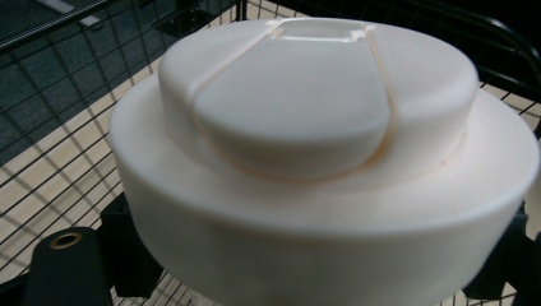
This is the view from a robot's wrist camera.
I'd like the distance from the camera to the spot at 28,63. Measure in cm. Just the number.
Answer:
121.4
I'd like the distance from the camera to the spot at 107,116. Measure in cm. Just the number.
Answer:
28.7
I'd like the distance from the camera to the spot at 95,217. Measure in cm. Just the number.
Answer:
22.3
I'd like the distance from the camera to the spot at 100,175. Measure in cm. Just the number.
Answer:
24.4
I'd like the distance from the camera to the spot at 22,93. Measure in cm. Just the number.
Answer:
110.4
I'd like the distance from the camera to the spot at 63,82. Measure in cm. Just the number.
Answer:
115.4
